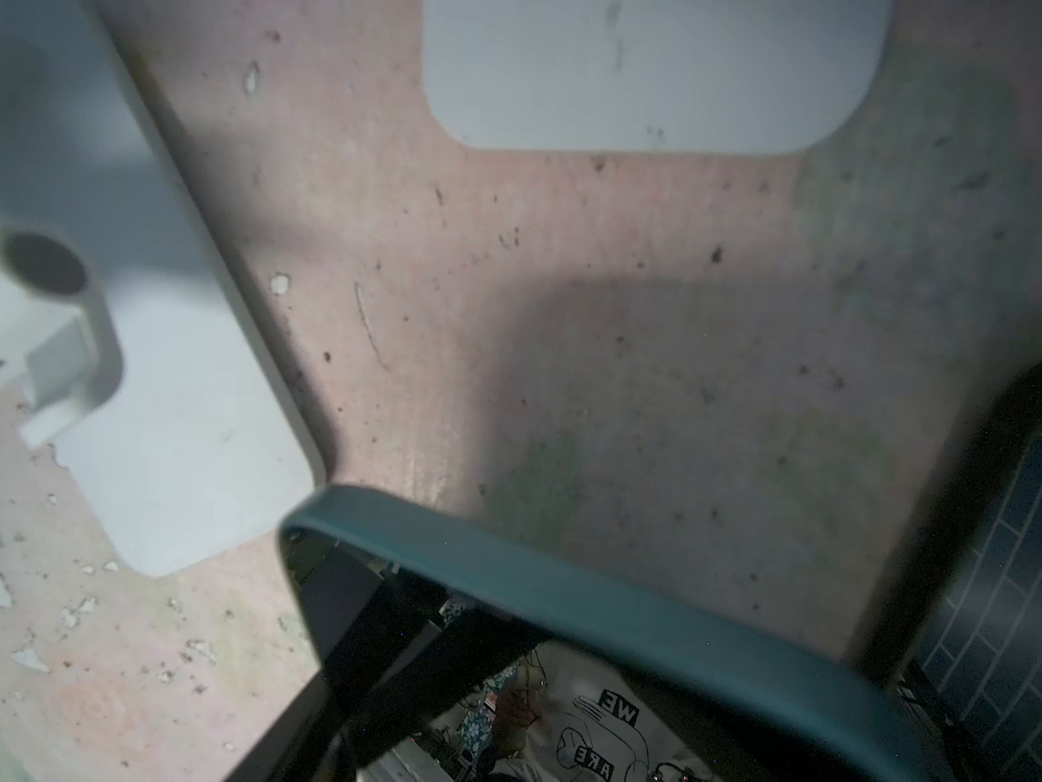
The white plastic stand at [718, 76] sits 6cm from the camera.
